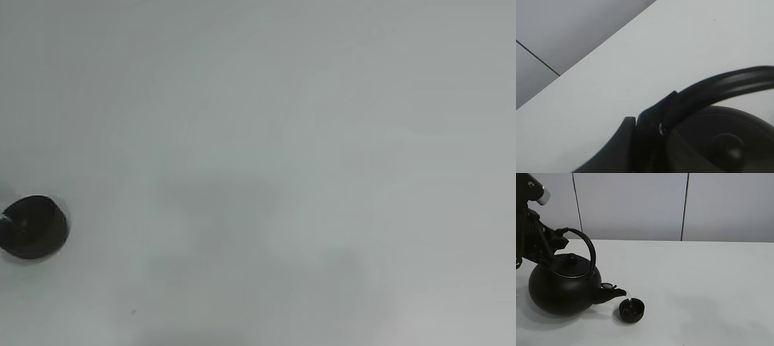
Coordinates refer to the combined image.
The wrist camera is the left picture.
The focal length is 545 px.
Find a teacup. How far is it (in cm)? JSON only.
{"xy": [31, 227], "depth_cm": 38.7}
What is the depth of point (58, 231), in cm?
39.6
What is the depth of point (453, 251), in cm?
38.5
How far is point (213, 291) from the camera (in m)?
0.378
